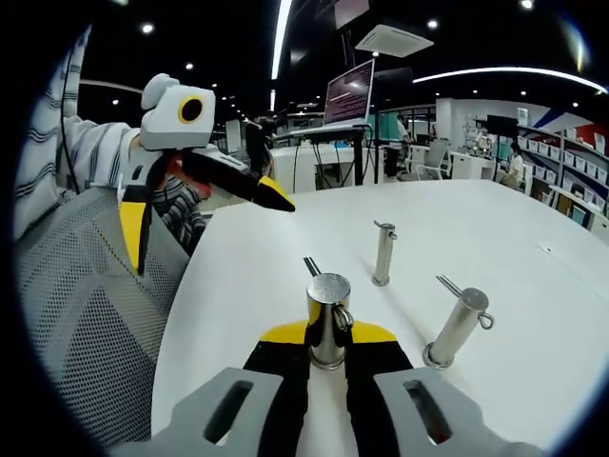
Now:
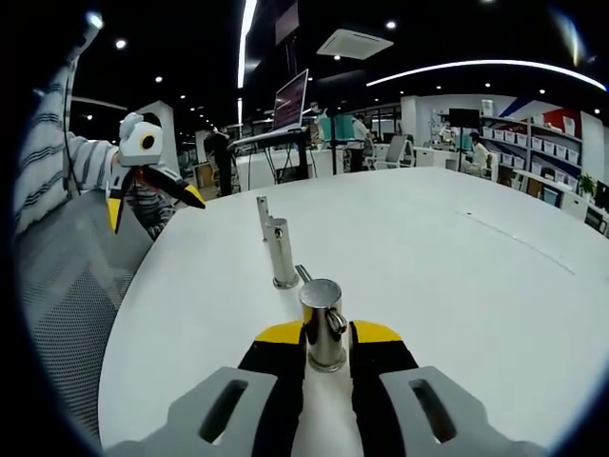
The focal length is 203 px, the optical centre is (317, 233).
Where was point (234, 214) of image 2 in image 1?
[303, 228]
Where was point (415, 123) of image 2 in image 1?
[449, 126]
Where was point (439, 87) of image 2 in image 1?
[475, 91]
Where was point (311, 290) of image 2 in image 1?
moved
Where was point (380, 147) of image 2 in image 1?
[416, 148]
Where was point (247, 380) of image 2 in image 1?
on the gripper
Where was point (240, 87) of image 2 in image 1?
[274, 78]
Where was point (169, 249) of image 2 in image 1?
[218, 279]
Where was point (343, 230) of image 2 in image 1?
[460, 271]
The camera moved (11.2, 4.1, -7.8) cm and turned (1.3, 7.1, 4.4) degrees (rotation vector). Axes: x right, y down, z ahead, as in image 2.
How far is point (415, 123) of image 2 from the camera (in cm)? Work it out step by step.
Match in image 1: (449, 126)
Lens distortion: too large to triangulate
Depth: about 473.8 cm
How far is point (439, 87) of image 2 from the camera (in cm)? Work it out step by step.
Match in image 1: (475, 91)
Lens distortion: too large to triangulate
Depth: about 371.0 cm
